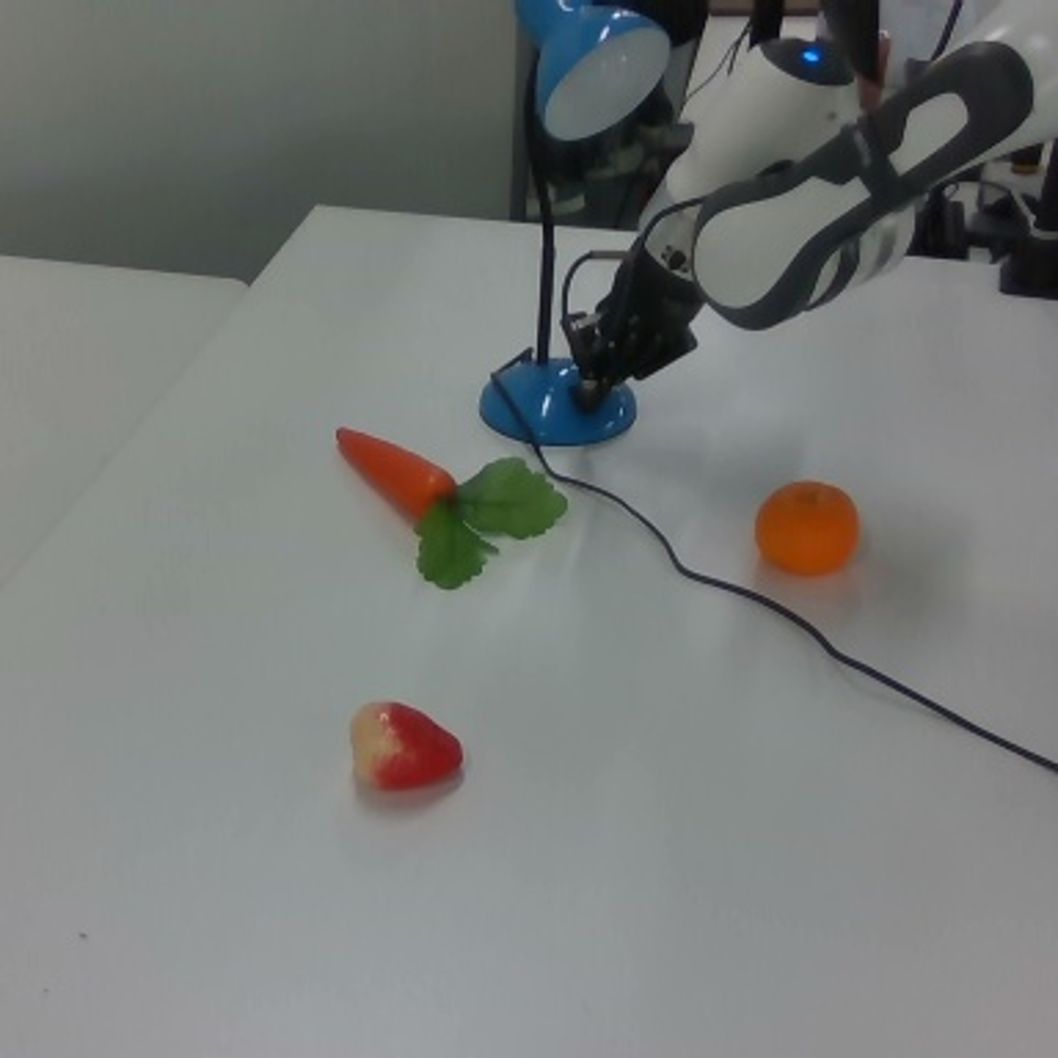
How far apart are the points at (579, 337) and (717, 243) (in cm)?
22.6
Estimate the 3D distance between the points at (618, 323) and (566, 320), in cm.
4.2
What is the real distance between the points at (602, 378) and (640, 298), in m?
0.102
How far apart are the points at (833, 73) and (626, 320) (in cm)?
25.5
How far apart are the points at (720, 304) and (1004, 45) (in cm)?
23.8
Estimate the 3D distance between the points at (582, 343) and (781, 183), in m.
0.276
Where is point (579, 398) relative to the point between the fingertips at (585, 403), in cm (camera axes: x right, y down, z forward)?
-0.8, -0.2, -2.0
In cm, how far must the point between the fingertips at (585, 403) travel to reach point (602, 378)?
4.7
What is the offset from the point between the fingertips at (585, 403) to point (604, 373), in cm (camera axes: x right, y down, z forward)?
0.8, -1.8, -5.0
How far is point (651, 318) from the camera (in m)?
1.316
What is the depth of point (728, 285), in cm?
113.2
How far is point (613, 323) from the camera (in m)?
1.343
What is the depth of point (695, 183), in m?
1.228
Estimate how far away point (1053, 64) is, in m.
0.982
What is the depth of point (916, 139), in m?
1.027
